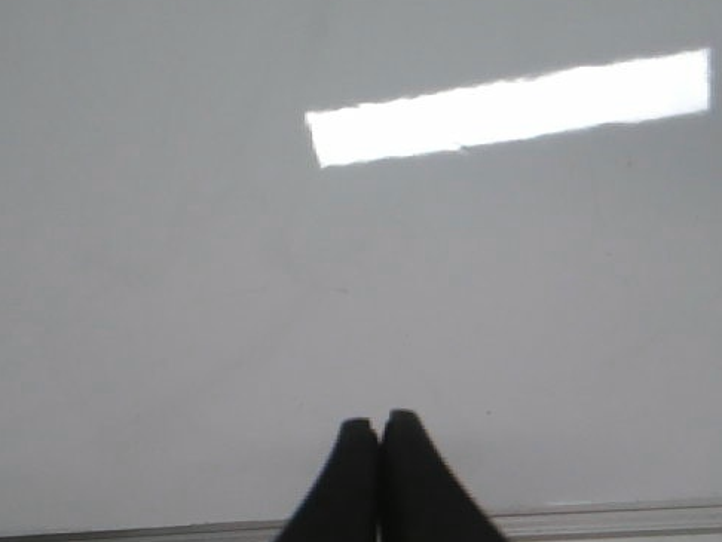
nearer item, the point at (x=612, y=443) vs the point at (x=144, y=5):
the point at (x=612, y=443)
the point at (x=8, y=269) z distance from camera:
13 inches
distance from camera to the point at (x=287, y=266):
12 inches
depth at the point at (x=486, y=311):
11 inches
